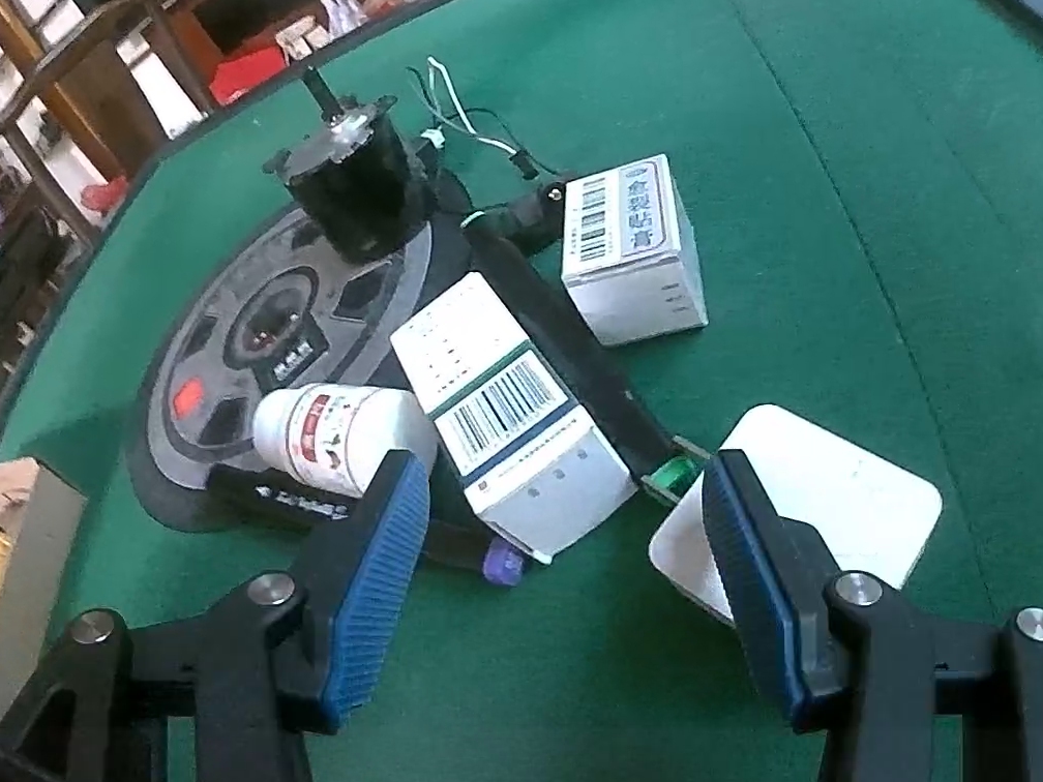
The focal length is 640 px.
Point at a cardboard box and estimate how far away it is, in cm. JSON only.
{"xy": [533, 460], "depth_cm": 14.4}
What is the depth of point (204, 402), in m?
0.28
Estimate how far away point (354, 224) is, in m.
0.28
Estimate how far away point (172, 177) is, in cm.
59.7
